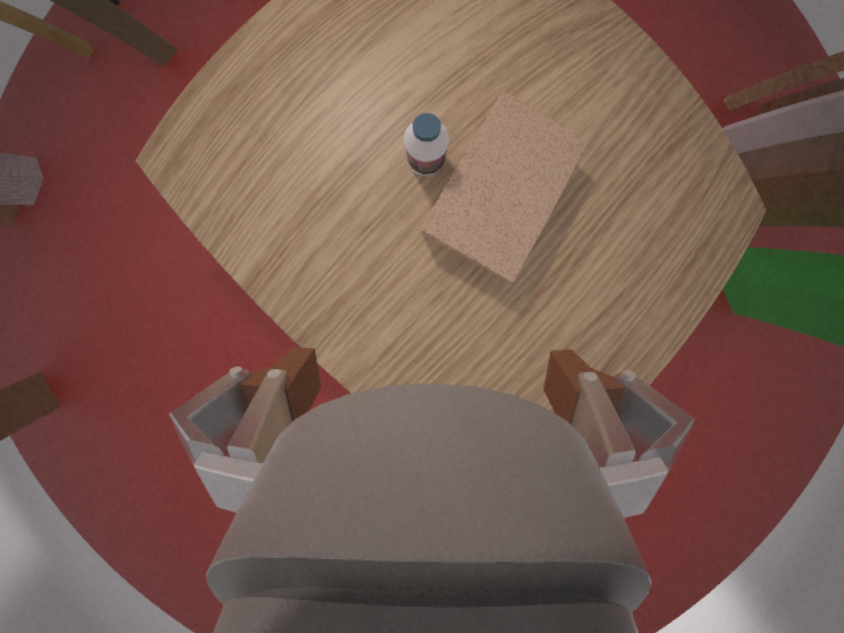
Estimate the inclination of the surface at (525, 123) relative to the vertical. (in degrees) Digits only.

90

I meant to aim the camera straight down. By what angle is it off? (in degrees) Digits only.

11

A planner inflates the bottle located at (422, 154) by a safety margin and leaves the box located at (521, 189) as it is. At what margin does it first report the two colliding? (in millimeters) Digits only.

20

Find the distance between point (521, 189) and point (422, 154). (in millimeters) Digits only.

132

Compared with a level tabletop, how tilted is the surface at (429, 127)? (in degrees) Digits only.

0

